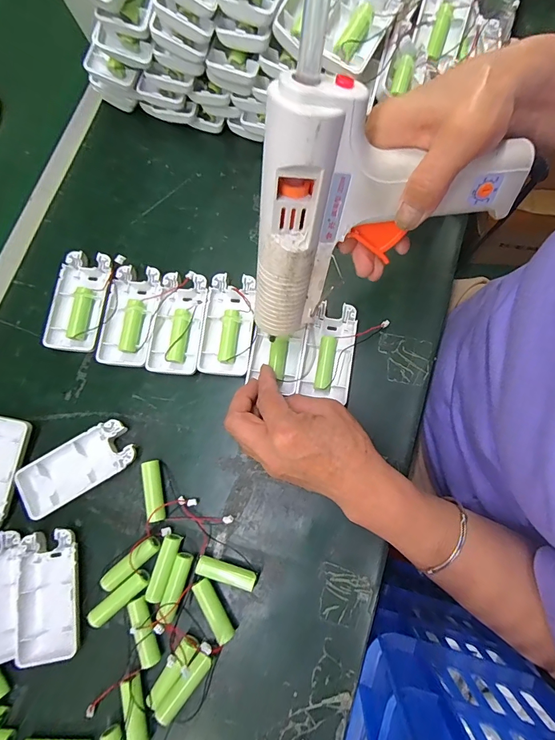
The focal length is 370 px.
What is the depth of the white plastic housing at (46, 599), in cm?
29.9
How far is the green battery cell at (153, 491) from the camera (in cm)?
31.4
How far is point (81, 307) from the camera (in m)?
0.337
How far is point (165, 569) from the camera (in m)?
0.296
